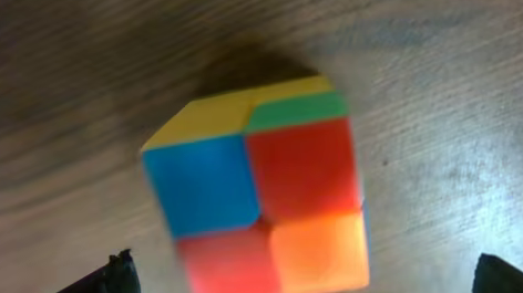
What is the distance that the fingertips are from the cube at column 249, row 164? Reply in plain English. The straight-line distance between the gripper tips and the cube at column 249, row 164 is 1.3 inches.
